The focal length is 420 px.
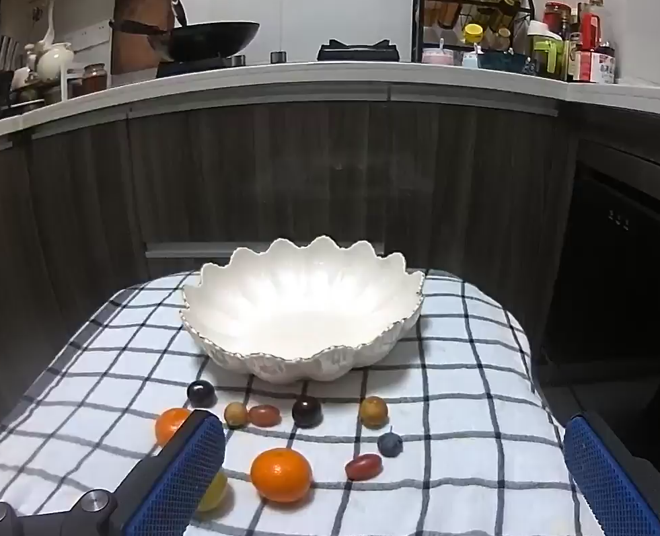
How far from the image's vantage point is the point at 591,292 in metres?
0.680

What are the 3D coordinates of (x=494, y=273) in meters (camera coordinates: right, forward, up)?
(0.373, 0.895, -0.010)

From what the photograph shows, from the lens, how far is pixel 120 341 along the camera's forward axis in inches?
19.12

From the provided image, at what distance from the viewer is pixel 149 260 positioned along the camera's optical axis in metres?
0.972

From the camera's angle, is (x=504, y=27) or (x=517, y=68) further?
(x=504, y=27)

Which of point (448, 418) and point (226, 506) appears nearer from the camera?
point (226, 506)

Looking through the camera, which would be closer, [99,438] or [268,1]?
[99,438]

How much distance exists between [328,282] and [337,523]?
362 millimetres

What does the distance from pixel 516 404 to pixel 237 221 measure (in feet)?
2.365

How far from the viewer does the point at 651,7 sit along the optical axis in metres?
0.618

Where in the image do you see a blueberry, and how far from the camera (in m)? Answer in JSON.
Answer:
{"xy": [389, 444], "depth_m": 0.317}

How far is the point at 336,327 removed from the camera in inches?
20.01

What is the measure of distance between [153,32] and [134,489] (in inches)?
43.31

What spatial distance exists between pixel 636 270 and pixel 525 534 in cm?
49.8

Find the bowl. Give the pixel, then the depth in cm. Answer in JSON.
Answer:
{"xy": [214, 328], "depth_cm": 47.9}

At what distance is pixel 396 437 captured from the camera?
322mm

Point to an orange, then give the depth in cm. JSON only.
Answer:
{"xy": [282, 474], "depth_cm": 26.9}

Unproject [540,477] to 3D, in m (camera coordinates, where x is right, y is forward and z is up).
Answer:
(0.161, 0.265, -0.166)

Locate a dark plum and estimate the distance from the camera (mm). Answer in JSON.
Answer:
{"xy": [201, 393], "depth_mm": 380}

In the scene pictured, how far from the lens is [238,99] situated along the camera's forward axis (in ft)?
2.626

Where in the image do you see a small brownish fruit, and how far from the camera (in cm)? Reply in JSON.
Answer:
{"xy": [236, 413], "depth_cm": 35.6}

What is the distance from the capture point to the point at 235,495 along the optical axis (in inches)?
11.21
